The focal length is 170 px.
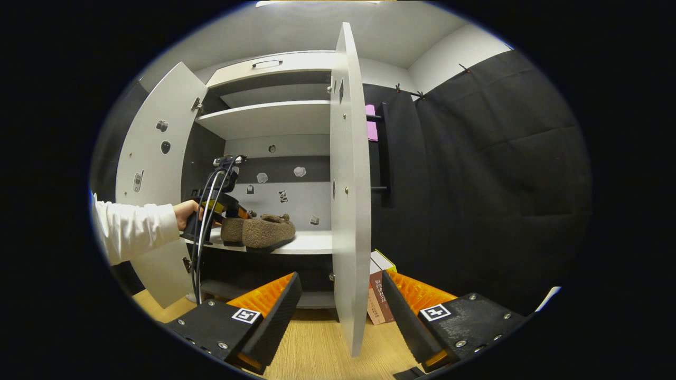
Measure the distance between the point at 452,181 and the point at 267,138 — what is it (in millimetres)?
968

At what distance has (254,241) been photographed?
1.063 feet

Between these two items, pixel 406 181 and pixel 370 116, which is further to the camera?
pixel 406 181

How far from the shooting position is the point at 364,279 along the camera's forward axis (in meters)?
0.15

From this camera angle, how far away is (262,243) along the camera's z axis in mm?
333

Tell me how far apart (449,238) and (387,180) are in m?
0.84

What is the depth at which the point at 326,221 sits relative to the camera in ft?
2.32

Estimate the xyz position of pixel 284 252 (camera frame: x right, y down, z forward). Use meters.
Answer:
(-0.142, 0.171, 0.402)

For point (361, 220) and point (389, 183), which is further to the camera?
point (389, 183)

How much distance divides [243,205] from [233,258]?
1.039 feet

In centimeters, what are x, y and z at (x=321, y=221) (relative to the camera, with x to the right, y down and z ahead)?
(-7.3, 13.1, 70.3)

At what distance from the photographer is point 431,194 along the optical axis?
918 mm

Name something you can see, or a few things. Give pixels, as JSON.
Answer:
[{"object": "wooden floor", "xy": [317, 348]}]

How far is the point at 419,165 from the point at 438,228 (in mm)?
437

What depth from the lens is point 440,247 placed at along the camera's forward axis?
2.607ft

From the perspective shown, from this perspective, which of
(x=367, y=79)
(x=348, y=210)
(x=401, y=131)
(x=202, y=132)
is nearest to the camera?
(x=348, y=210)

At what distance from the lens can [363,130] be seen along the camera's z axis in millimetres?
147

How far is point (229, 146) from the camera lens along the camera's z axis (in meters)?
0.65
